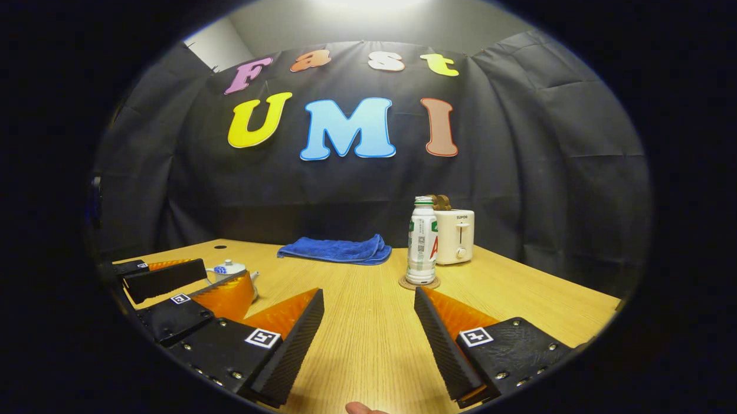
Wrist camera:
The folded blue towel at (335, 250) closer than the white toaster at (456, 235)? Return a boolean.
False

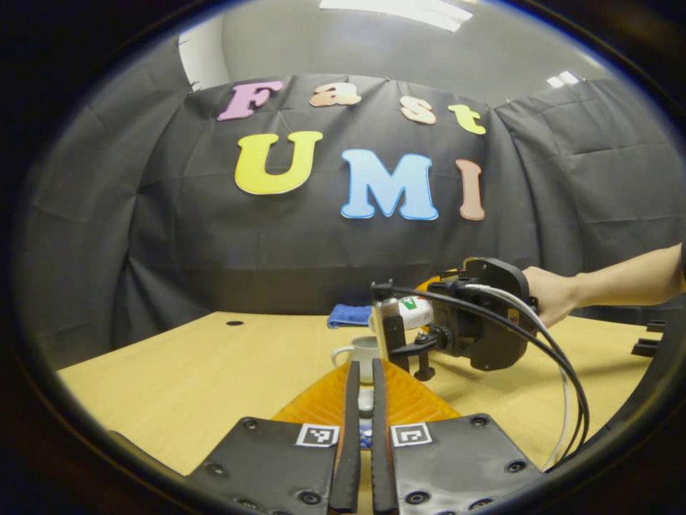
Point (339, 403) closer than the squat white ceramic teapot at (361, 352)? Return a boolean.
True

